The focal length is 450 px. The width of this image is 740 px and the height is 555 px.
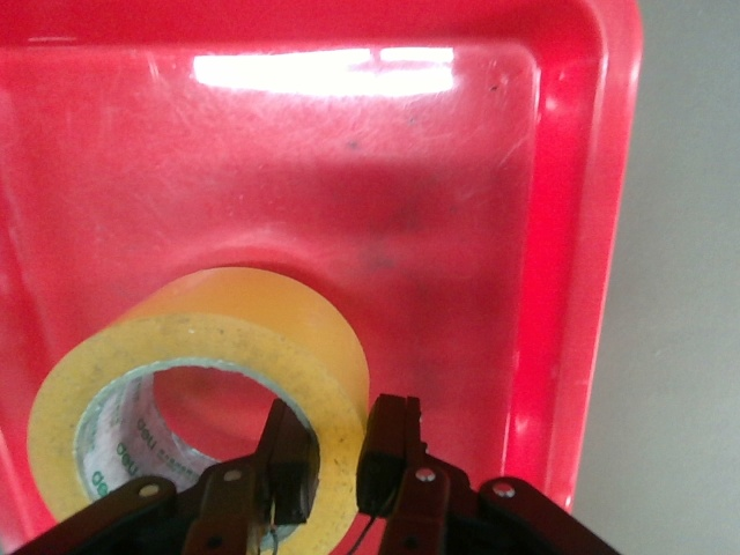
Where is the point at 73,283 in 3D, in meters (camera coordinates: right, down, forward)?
(-0.133, 0.002, 0.197)

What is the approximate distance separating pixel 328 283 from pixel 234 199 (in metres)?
0.05

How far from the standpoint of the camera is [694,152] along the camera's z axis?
0.19 m

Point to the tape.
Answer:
(202, 382)

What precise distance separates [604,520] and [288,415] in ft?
0.71

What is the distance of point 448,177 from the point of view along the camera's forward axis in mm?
188

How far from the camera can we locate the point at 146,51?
6.68 inches

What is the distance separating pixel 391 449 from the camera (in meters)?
0.12

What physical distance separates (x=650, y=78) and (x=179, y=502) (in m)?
0.22

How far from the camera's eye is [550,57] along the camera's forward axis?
16.7 cm

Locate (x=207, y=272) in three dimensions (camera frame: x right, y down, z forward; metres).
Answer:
(-0.059, -0.003, 0.160)

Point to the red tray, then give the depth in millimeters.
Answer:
(486, 195), 191 millimeters

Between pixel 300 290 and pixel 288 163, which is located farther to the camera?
pixel 288 163

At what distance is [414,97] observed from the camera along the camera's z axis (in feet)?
0.58

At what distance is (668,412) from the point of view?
0.23 m

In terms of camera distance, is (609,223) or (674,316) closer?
(609,223)

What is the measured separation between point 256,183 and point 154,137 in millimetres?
44

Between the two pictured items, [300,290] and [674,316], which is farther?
[674,316]

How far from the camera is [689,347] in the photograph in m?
0.22
